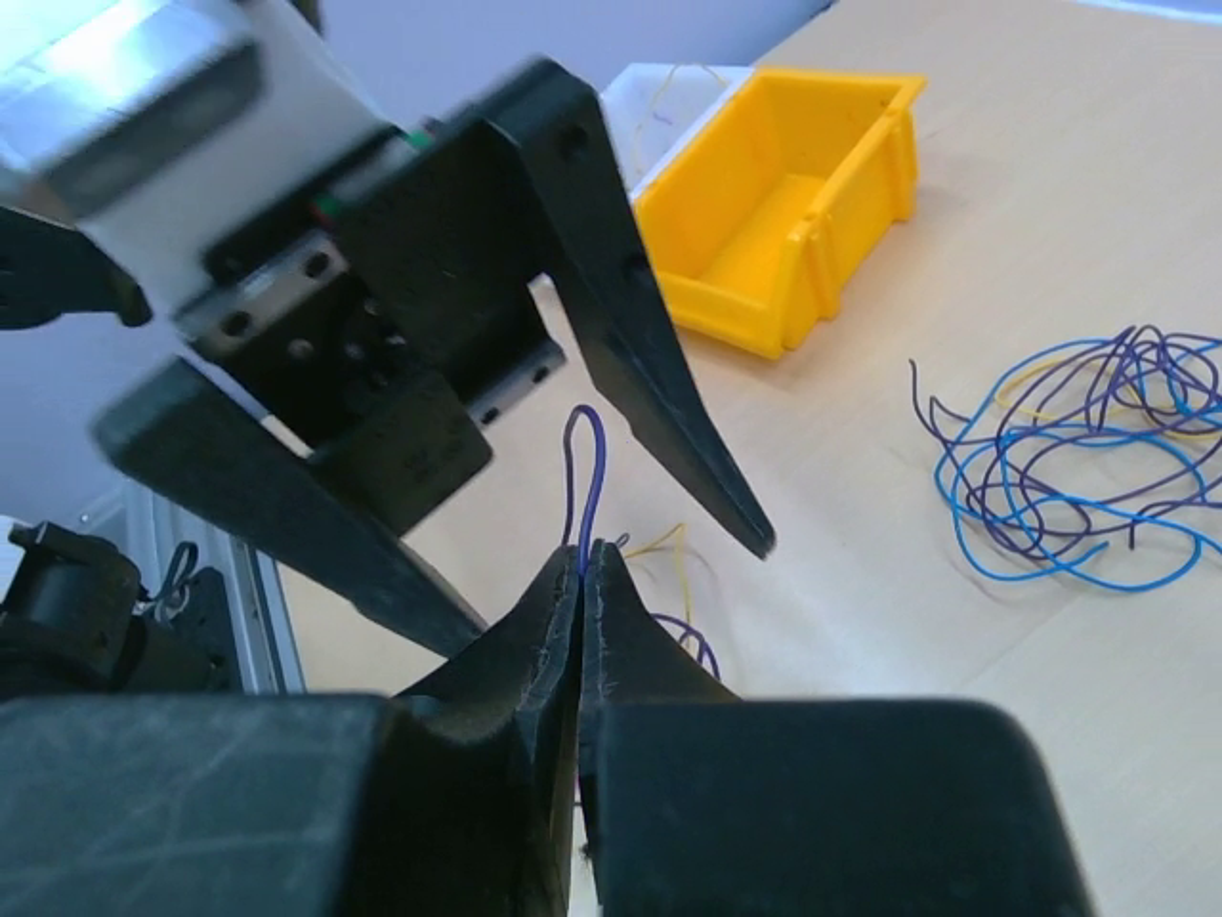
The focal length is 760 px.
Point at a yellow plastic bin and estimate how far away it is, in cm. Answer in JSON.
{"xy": [770, 209], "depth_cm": 52.2}
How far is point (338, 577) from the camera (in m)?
0.167
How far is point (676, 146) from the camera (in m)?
0.476
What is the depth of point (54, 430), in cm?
62.6
